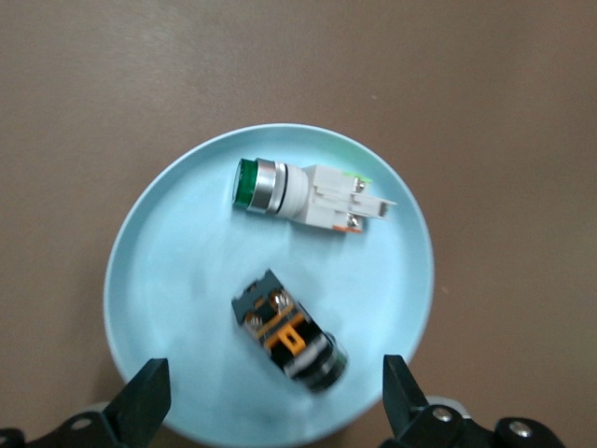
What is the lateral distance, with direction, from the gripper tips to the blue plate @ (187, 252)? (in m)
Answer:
Left 0.050 m
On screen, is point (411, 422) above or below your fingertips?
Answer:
Below
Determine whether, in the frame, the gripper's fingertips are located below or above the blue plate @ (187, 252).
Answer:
Below
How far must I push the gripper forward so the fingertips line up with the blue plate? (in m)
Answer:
0.032 m
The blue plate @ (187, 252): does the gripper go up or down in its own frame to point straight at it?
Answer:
Up
